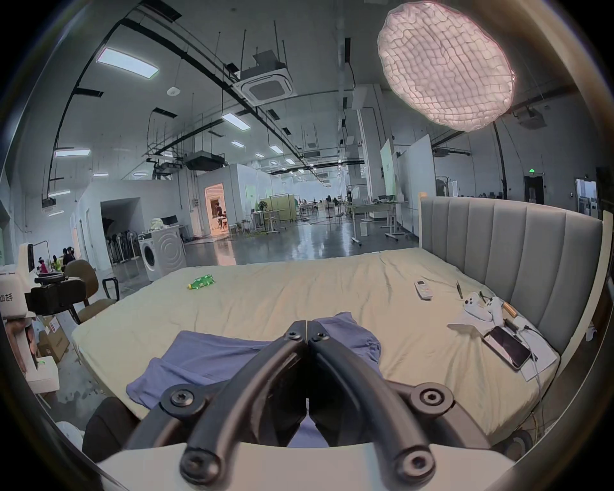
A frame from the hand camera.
So how far away from us is pixel <376, 243> in this picture? -> 3.27 meters
So how far away from us is pixel <260, 127> in this picture? -> 6.23 meters
So how far away from us is pixel <209, 280> in this picture? -> 0.98 meters
So how far away from us is pixel <192, 194> in this picture? -> 6.76 meters
